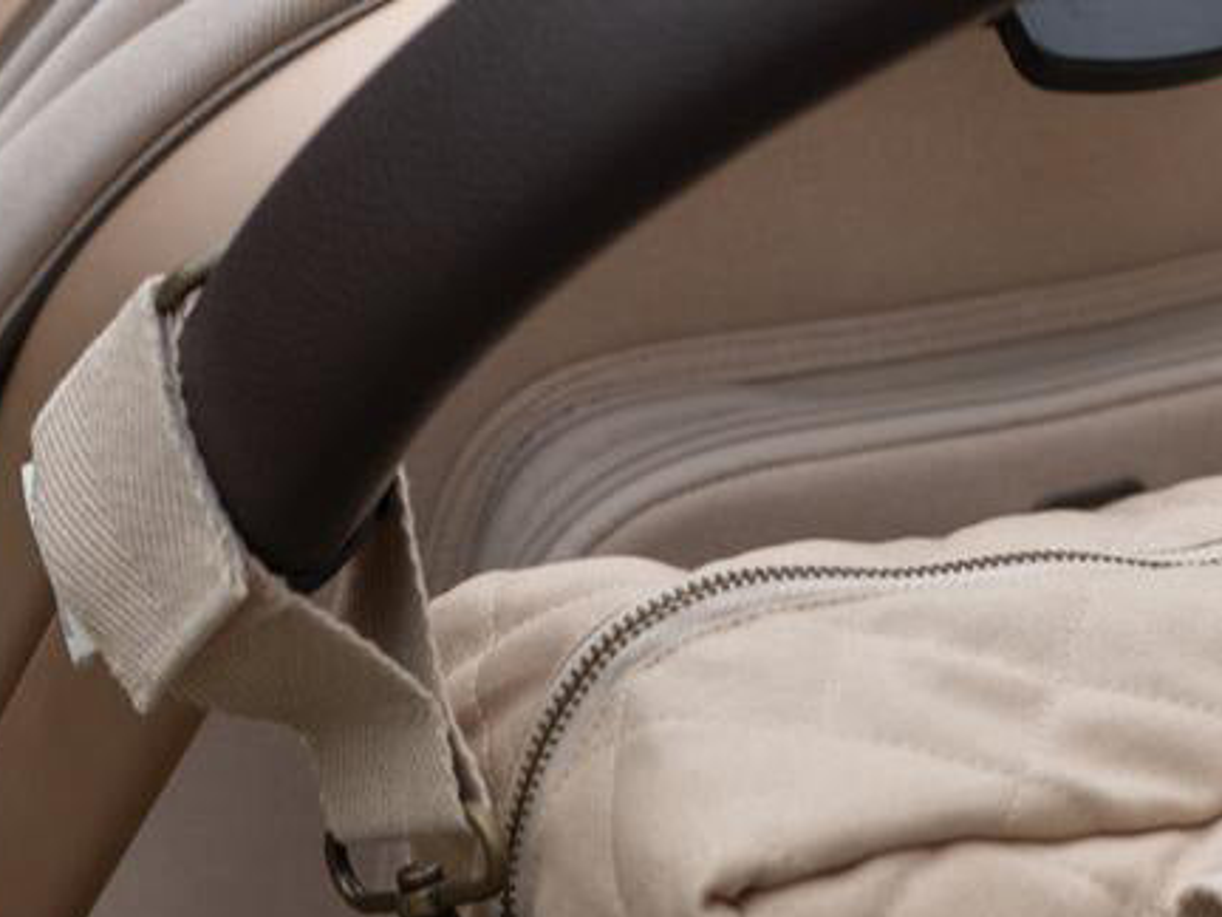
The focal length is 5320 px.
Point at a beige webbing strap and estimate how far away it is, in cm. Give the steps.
Pixel: (224, 598)
Endpoints: (49, 400), (462, 830)
Apparent size = √((462 − 49)² + (830 − 400)²) = 596 px
Actual size ≈ 10.0 cm
Depth = focal length × actual size ÷ apparent size = 5320 × 10.0 ÷ 596 = 89.3 cm
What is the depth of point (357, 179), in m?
0.85
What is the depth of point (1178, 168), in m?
1.05
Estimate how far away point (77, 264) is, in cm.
102.0
